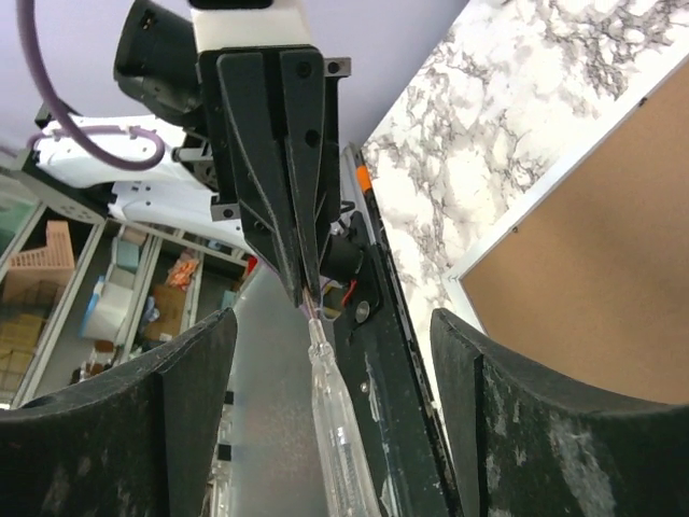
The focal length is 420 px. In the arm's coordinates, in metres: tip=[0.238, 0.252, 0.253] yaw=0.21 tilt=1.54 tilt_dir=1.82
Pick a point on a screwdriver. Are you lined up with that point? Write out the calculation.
Screwdriver: at (350, 494)
Going straight down, the gripper lands at: (649, 426)
Offset right in the picture ≈ -0.001 m
Offset up in the picture ≈ -0.055 m
Picture right, in the arm's axes = (cos(yaw), sin(yaw)) = (cos(0.21), sin(0.21)) = (0.978, 0.208)
Picture up, in the arm's axes = (-sin(yaw), cos(yaw)) = (-0.208, 0.978)
Move = offset right × picture right + offset up × picture up = -0.001 × (0.978, 0.208) + (-0.055) × (-0.208, 0.978) = (0.010, -0.054) m
New position = tip + move = (0.238, 0.252) + (0.010, -0.054) = (0.248, 0.198) m
Distance to move = √(0.010² + (-0.054)²) = 0.055 m
Lined up (within 0.02 m)? 0.055 ≥ 0.02, so no
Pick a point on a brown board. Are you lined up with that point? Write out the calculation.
Brown board: at (582, 290)
Going straight down, the gripper lands at: (649, 426)
Offset right in the picture ≈ 0.001 m
Offset up in the picture ≈ 0.093 m
Picture right, in the arm's axes = (cos(yaw), sin(yaw)) = (cos(0.21), sin(0.21)) = (0.978, 0.208)
Picture up, in the arm's axes = (-sin(yaw), cos(yaw)) = (-0.208, 0.978)
Move = offset right × picture right + offset up × picture up = 0.001 × (0.978, 0.208) + 0.093 × (-0.208, 0.978) = (-0.018, 0.091) m
New position = tip + move = (0.238, 0.252) + (-0.018, 0.091) = (0.220, 0.343) m
Distance to move = √((-0.018)² + 0.091²) = 0.093 m
Lined up (within 0.02 m)? 0.093 ≥ 0.02, so no
